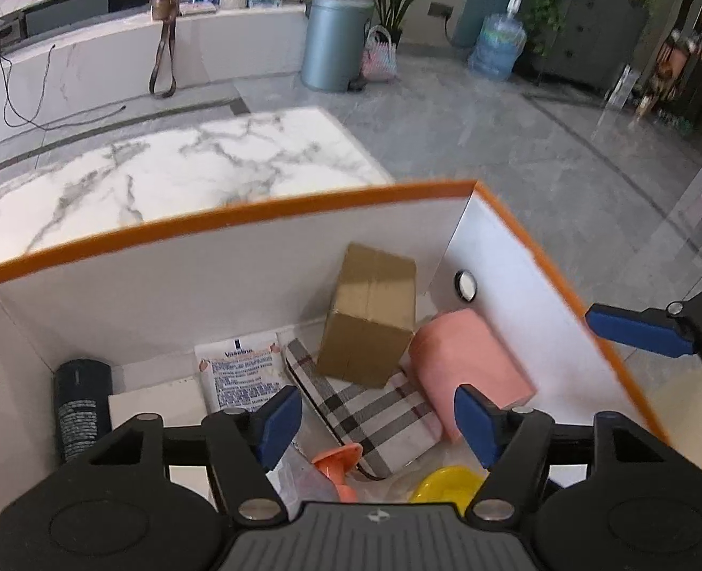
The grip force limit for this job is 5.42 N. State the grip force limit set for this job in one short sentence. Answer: The grip force limit is 5.42 N.
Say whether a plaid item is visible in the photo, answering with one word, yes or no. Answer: Yes
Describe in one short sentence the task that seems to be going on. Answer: The robot seems to be picking items out of a bin or placing them in it.
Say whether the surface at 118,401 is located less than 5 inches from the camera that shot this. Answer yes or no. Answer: no
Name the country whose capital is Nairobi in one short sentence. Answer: Nairobi is the capital of Kenya.
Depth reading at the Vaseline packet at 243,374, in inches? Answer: 9.5 inches or so.
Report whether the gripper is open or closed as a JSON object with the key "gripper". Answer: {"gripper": "open"}
